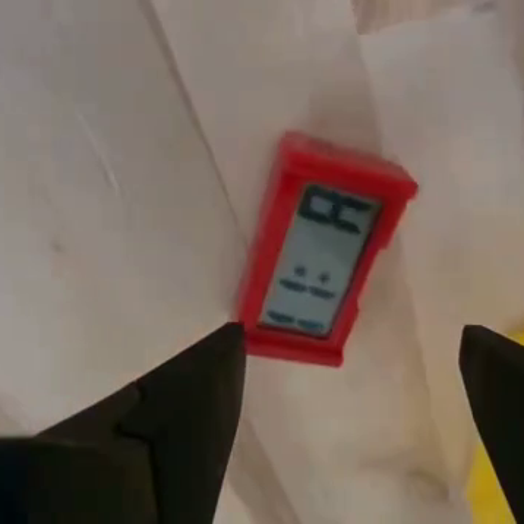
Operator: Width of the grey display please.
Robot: around 2.1 cm
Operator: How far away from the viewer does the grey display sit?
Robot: around 12.4 cm
